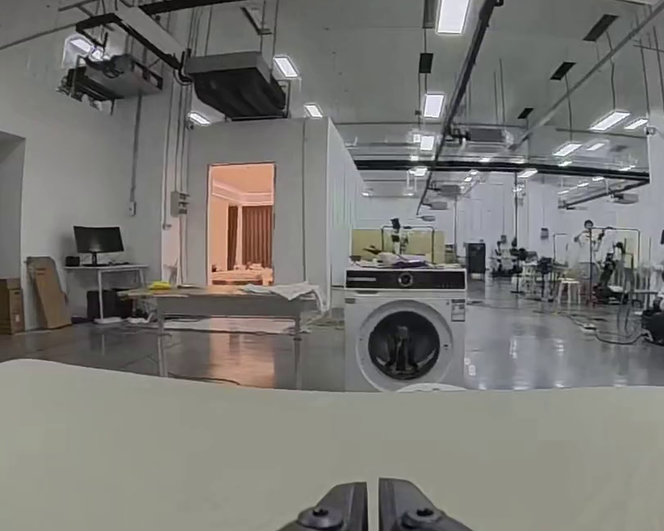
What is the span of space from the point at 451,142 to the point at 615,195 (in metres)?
3.40

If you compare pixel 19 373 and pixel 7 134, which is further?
pixel 7 134

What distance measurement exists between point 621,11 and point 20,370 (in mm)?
9213

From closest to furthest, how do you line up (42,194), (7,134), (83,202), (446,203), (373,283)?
(373,283)
(7,134)
(42,194)
(83,202)
(446,203)

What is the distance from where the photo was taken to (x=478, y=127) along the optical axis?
8344mm

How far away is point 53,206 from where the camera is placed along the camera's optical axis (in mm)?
5494

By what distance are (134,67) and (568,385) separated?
20.995ft

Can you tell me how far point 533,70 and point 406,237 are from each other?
188.53 inches

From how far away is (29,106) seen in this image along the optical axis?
16.112 ft

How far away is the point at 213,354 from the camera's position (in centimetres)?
432.6

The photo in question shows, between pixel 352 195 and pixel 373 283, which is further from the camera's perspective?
pixel 352 195

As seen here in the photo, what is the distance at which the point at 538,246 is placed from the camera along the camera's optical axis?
8.08 metres

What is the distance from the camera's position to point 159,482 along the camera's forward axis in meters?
0.62

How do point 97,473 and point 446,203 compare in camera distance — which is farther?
point 446,203

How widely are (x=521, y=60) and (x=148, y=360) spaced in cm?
892.6

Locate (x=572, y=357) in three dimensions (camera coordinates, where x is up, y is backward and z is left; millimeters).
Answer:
(-841, -3842, -2198)

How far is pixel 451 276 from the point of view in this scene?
2.18 metres

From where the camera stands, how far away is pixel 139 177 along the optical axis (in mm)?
6833

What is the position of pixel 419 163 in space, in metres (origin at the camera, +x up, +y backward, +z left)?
(1.875, -8.311, -1.570)

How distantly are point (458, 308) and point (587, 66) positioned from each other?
9.00m

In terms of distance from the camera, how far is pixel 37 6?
6.46 metres

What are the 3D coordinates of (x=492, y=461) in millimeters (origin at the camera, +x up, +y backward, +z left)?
(-323, -691, -260)

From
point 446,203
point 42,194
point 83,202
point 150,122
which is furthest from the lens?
point 446,203
